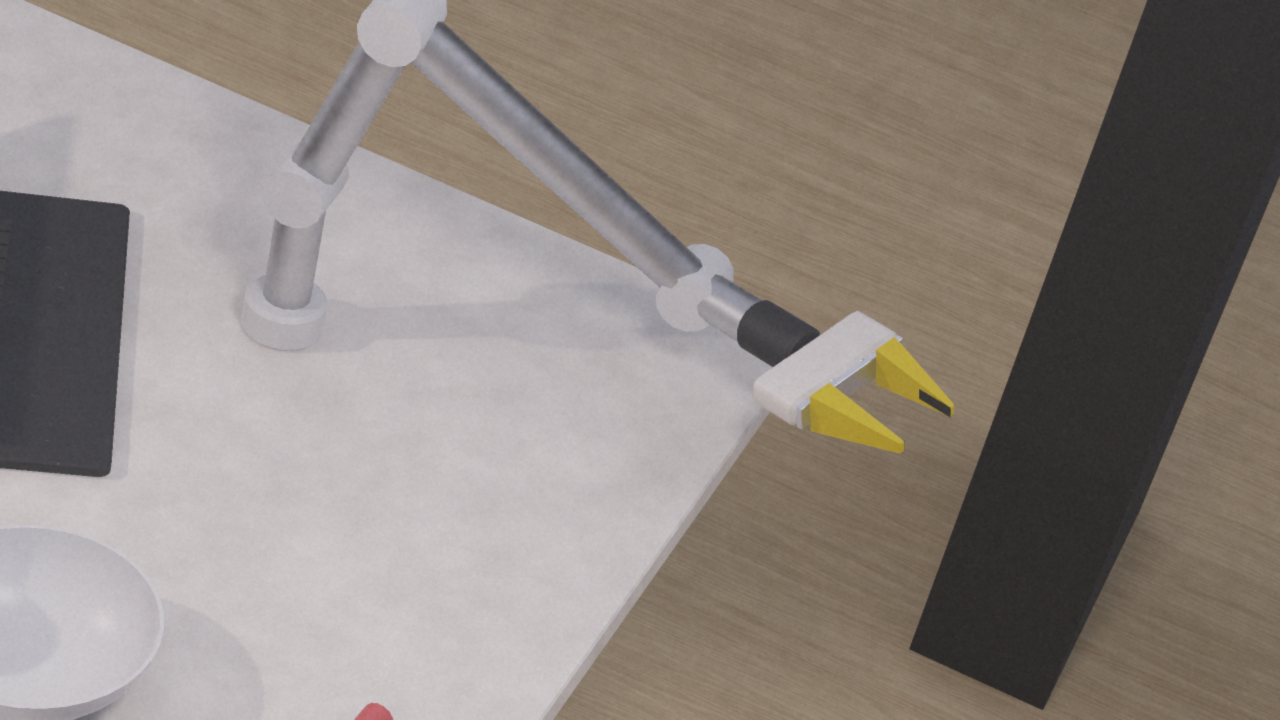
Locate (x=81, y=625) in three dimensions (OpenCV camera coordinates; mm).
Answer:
(-407, 193, 2093)

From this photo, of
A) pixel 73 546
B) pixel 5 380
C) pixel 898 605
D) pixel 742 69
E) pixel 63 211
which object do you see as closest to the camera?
pixel 73 546

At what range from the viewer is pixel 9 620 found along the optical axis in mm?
2086

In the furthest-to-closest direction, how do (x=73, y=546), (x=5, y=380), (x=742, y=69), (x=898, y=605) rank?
(x=742, y=69), (x=898, y=605), (x=5, y=380), (x=73, y=546)

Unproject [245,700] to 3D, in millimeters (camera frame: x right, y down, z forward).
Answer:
(-286, 246, 2080)

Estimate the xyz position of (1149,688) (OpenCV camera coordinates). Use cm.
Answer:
(58.7, 37.9, 331.2)

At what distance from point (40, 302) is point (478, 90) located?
1.372 feet

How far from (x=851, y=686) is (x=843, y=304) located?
721 mm

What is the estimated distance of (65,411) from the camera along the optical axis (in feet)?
7.436

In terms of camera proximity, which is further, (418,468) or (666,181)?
(666,181)

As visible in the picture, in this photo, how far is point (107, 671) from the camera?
6.759 ft

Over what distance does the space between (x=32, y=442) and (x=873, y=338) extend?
0.678 meters

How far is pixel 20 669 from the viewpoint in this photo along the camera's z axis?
205.2cm

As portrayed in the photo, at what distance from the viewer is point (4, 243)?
7.923 feet

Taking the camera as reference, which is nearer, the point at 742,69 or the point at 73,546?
the point at 73,546

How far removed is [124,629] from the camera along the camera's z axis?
2.081m

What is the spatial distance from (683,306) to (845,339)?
14.9 centimetres

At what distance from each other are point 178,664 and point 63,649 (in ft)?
0.273

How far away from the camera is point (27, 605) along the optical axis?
82.53 inches

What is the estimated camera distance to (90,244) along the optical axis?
96.05 inches

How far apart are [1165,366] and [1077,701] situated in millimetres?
502

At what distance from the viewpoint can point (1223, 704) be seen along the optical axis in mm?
3316

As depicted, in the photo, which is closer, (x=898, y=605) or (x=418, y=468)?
(x=418, y=468)
